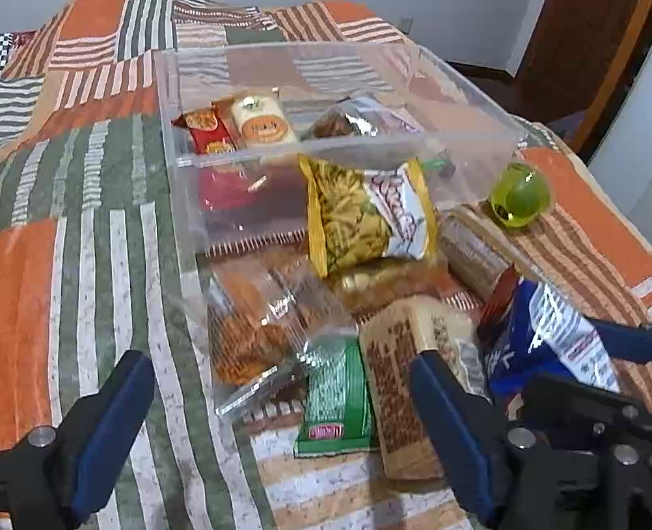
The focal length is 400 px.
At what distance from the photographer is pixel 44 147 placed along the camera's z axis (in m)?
0.292

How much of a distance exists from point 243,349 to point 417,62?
0.323m

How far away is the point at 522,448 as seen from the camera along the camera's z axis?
7.0 centimetres

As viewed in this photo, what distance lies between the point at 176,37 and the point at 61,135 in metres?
0.339

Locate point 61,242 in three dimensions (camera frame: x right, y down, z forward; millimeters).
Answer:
(-182, -14, 233)

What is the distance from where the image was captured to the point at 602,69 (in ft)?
4.813

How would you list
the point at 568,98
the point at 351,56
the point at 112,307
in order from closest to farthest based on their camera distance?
the point at 112,307, the point at 351,56, the point at 568,98

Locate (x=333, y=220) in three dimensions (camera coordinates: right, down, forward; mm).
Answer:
(4, -22, 199)

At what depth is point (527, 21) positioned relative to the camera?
1.818m

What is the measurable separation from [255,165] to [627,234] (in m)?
0.381

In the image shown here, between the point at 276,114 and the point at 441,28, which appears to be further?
the point at 441,28

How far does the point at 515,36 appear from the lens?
1.925 m

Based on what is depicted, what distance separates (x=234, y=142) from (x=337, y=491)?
0.734ft

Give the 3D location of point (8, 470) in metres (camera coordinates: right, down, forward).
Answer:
(-0.060, 0.041, 0.052)

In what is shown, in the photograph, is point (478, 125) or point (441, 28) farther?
point (441, 28)

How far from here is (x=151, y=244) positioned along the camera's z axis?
246 mm

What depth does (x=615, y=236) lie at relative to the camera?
317 millimetres

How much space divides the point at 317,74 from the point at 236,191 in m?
0.186

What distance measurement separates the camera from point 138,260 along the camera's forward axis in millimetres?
241

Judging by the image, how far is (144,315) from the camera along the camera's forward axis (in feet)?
0.703

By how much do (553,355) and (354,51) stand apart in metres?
0.300

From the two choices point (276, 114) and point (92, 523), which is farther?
point (276, 114)

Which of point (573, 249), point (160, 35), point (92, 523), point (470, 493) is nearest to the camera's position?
point (470, 493)
